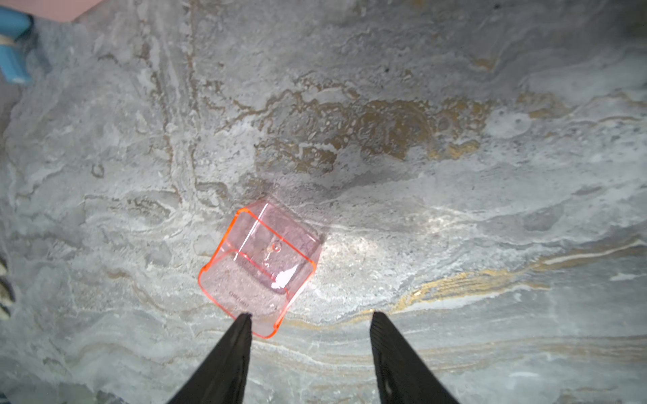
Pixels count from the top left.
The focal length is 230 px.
How far does the hand need to go straight ahead to be even with the tray at (258,266)? Use a full sentence. Depth-wise, along the approach, the tray at (258,266) lies in front of the fingers by 60 mm.
Operator check: the tray at (258,266) left or right of TCP? Use a full sentence. Horizontally, the tray at (258,266) is offset from the gripper to the left.
